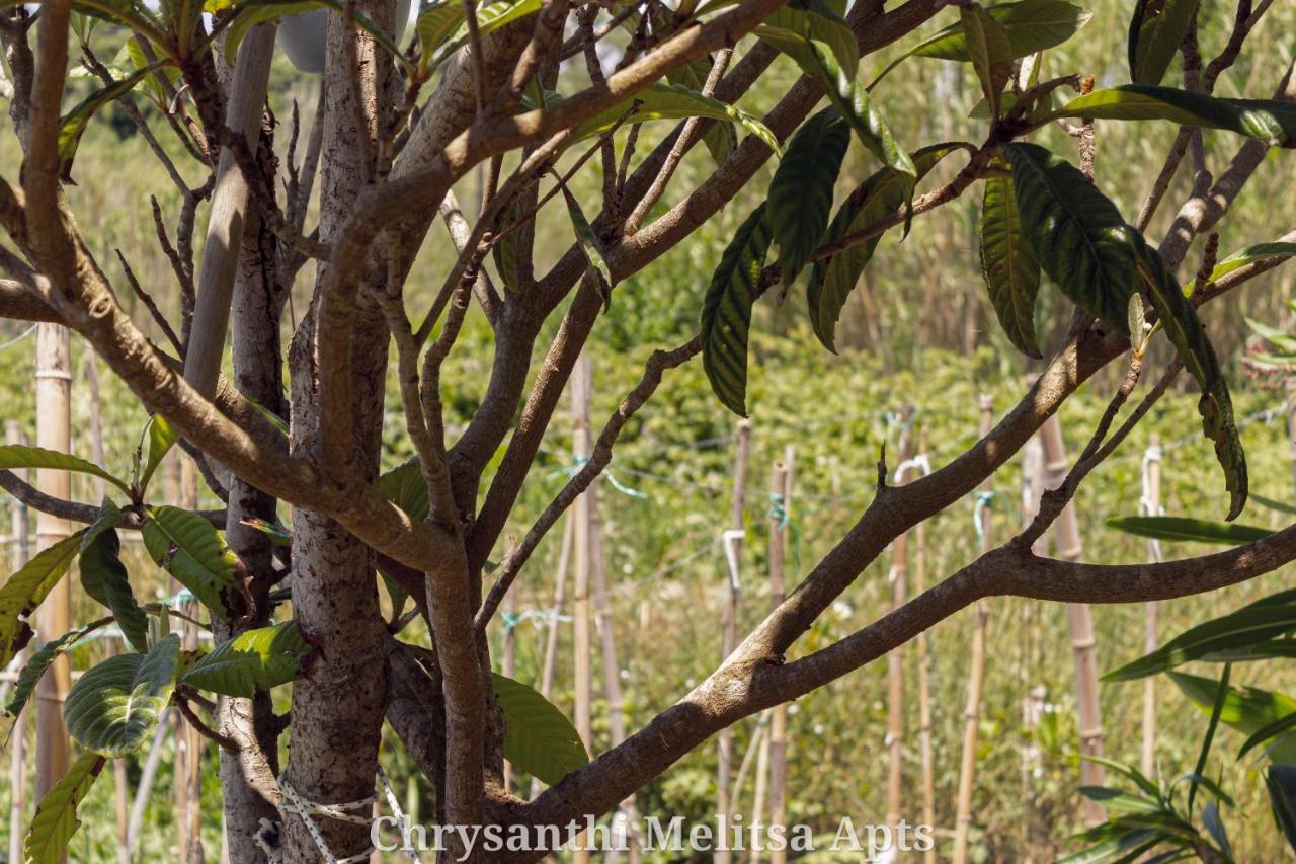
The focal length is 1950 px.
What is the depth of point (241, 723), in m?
1.874
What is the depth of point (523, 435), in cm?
175.9
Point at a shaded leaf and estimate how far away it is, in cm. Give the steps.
Pixel: (734, 310)
Endpoints: (721, 401), (762, 204)
Apparent span = √((762 - 721)² + (401 - 204)²) = 201 px
Actual span ≈ 16.3 cm
Depth = focal length × actual span / apparent span = 1950 × 16.3 / 201 = 158.1 cm
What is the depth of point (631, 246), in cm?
173.5
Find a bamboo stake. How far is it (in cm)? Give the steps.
Pixel: (47, 539)
Endpoints: (43, 795), (55, 324)
Apparent span = √((55 - 43)² + (795 - 324)²) = 471 px
Actual span ≈ 70.6 cm
Depth = focal length × actual span / apparent span = 1950 × 70.6 / 471 = 292.3 cm
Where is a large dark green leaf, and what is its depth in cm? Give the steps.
Pixel: (1202, 371)
Endpoints: (1144, 244), (1245, 503)
Apparent span = √((1245 - 1144)² + (503 - 244)²) = 278 px
Actual span ≈ 20.2 cm
Depth = focal length × actual span / apparent span = 1950 × 20.2 / 278 = 141.7 cm
